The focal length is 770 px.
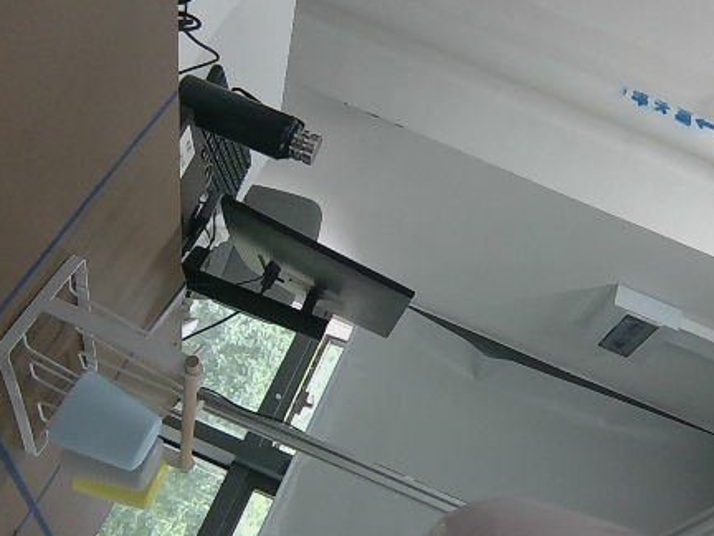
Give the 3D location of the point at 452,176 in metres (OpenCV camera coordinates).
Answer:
(0.317, -0.305, 2.573)

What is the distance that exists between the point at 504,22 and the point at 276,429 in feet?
6.272

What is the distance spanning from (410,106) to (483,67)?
1.043 feet

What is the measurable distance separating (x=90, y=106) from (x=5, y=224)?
13.4cm

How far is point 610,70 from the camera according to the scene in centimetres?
282.2

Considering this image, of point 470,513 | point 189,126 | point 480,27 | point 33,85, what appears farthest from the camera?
point 480,27

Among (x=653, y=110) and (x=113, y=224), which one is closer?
(x=113, y=224)

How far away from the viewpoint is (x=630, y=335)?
2.740 m

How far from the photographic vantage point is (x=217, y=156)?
4.640 feet

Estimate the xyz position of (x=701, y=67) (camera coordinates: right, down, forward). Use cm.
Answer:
(121.3, -70.7, 272.8)

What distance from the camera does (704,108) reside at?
280.2 centimetres

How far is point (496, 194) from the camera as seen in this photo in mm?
2564

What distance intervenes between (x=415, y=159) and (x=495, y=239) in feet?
1.377

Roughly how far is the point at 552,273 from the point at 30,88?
7.816 feet

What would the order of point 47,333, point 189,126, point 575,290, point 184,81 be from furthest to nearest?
point 575,290 → point 184,81 → point 189,126 → point 47,333

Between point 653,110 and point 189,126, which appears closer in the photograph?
point 189,126

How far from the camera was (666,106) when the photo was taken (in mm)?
2528

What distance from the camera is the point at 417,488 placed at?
149.3cm

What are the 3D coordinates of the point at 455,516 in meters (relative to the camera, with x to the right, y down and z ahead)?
(0.031, 0.078, 0.237)

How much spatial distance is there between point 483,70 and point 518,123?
0.758 feet

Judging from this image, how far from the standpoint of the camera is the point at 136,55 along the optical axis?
75.0 cm

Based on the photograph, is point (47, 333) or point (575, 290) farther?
point (575, 290)

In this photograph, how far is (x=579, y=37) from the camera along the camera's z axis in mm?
2797
